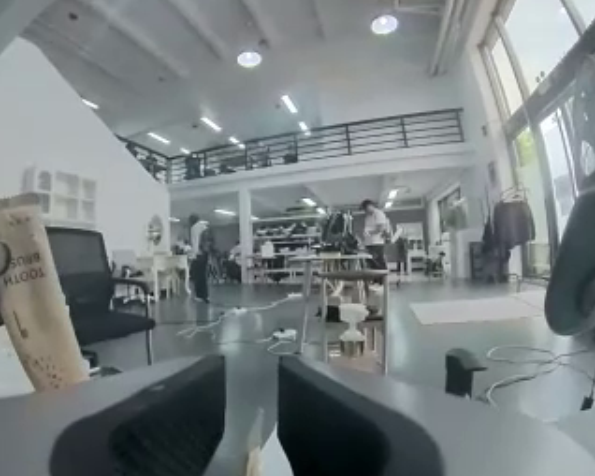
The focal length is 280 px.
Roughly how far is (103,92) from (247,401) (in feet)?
23.34

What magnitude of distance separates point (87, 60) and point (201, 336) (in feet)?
20.89

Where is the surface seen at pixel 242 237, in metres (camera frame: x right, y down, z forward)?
(-1.166, -0.014, 5.913)

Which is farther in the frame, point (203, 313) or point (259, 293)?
point (259, 293)

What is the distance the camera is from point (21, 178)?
2.27 m

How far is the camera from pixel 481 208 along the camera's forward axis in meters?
4.52

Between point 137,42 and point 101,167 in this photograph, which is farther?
point 137,42

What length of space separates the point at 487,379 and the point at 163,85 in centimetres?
741.6

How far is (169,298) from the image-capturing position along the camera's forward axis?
4366 mm

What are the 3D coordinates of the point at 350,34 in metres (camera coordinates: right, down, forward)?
(1.196, -4.103, 4.990)

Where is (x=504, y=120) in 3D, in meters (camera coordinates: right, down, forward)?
(3.341, -1.782, 3.861)

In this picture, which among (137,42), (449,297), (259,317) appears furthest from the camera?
(137,42)

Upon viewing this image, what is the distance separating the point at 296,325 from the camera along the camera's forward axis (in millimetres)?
2873

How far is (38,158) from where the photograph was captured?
2.48 m

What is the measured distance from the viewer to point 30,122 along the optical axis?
7.725ft

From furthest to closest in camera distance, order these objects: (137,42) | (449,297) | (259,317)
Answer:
(137,42) > (449,297) > (259,317)

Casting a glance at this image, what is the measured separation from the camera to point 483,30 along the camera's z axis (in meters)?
3.58

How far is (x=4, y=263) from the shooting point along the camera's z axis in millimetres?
128

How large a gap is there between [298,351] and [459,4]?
16.756 feet

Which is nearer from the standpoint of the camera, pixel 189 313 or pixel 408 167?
pixel 189 313

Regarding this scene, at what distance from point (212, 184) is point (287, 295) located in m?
3.09

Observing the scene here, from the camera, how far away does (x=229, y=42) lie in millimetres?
5011

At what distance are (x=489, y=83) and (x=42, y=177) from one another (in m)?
6.67
